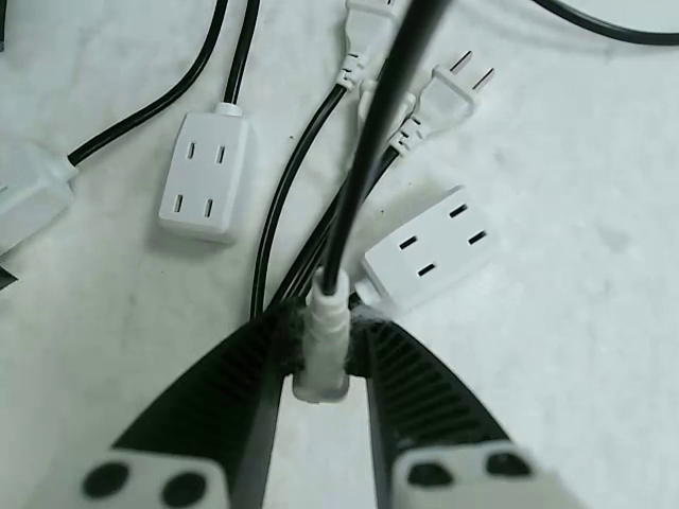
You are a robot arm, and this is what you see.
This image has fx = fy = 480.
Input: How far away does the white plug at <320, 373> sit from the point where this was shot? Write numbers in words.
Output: Thirteen centimetres
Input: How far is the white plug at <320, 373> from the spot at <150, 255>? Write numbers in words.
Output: Eleven centimetres
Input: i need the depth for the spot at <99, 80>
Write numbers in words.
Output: Twenty-two centimetres
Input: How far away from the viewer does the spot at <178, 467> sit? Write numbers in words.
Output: Seven centimetres
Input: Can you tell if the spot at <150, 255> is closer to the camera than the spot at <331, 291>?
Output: No
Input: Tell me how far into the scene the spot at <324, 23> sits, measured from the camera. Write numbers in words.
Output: Twenty-two centimetres
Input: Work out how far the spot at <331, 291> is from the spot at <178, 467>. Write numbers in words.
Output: Five centimetres
